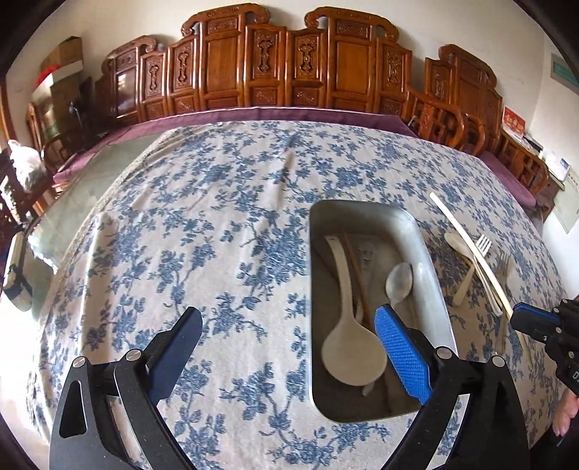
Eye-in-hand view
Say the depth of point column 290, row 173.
362 mm.
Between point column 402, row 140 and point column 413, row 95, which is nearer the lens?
Point column 402, row 140.
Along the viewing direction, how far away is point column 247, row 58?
856 mm.
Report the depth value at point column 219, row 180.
349 mm.
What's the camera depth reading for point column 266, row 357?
180 mm.
